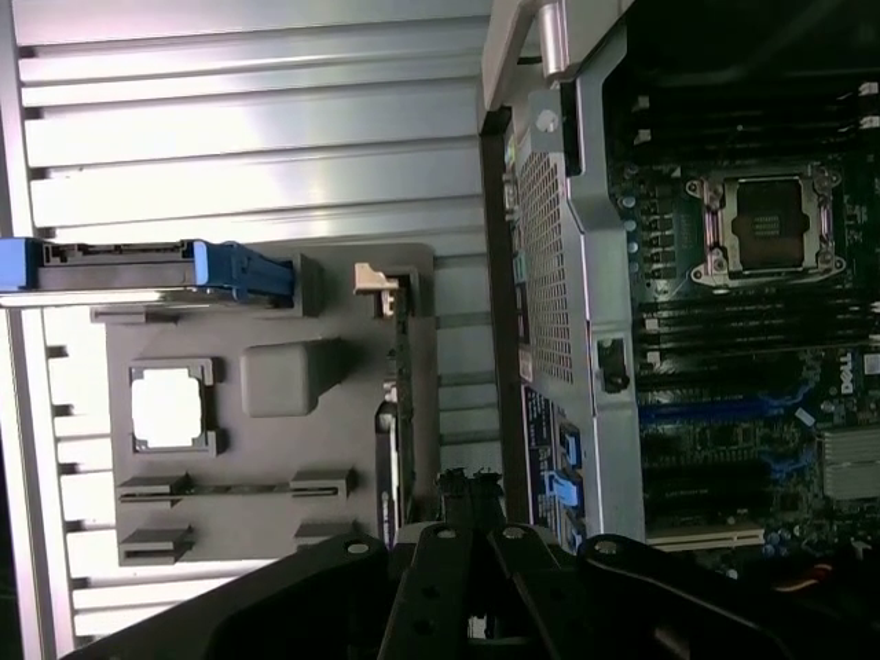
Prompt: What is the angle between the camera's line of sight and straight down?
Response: About 2°.

